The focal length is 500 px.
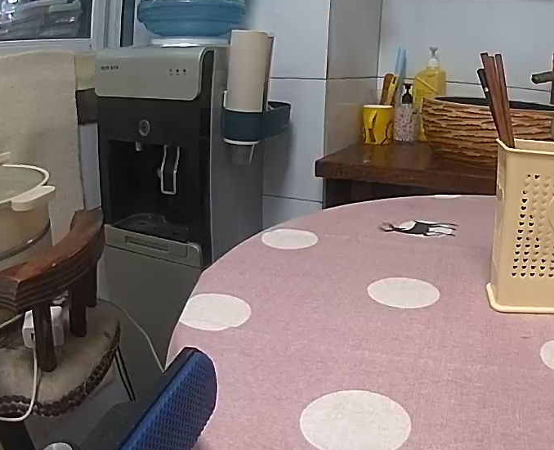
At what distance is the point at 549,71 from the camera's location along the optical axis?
3.789ft

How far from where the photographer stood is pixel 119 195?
3.878 feet

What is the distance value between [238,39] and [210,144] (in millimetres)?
223

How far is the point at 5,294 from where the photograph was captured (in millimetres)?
478

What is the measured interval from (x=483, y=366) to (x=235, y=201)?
889 mm

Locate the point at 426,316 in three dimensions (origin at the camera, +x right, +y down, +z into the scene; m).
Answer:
(0.134, 0.084, 0.438)

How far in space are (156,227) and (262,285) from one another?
0.70 meters

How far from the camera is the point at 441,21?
134.8 centimetres

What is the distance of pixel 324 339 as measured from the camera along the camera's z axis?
16.12 inches

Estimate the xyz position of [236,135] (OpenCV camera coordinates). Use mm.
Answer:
(-89, -185, 1046)

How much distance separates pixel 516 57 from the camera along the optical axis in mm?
1275

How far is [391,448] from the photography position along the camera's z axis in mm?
279

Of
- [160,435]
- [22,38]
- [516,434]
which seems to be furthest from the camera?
[22,38]

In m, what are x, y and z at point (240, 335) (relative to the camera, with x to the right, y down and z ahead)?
(-0.034, 0.093, 0.424)

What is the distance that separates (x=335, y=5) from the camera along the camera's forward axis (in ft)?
3.68

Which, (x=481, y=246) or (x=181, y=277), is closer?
(x=481, y=246)

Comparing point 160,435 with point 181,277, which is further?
point 181,277

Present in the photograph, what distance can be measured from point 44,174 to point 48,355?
0.27 metres

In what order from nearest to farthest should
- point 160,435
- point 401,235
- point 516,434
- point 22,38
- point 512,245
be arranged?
point 160,435 < point 516,434 < point 512,245 < point 401,235 < point 22,38

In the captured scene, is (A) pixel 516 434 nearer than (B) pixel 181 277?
Yes

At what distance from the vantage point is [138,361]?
128.9 cm

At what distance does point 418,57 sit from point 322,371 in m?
1.27

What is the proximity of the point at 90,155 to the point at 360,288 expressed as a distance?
0.89 meters
